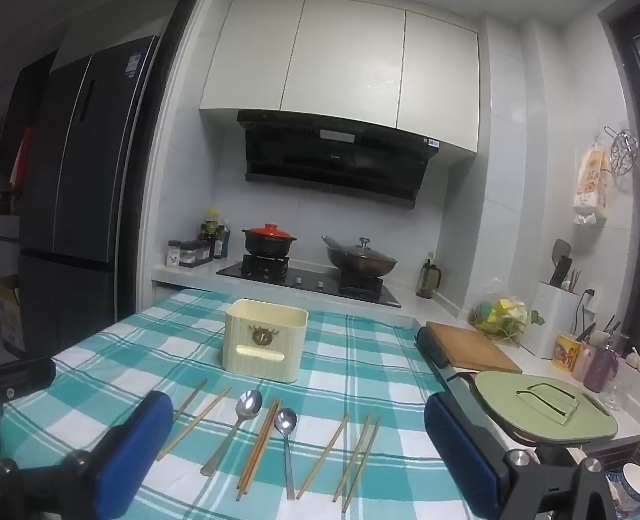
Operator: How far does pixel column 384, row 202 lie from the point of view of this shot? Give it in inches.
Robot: 62.5 in.
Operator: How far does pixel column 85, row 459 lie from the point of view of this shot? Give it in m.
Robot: 0.049 m.
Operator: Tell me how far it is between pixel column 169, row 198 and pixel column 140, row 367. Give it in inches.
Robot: 32.7 in.
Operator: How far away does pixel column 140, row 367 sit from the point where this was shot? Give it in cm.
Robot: 49.8 cm.
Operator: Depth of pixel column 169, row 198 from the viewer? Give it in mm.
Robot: 1132 mm.
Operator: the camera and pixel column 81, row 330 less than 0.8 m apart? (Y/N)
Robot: N.
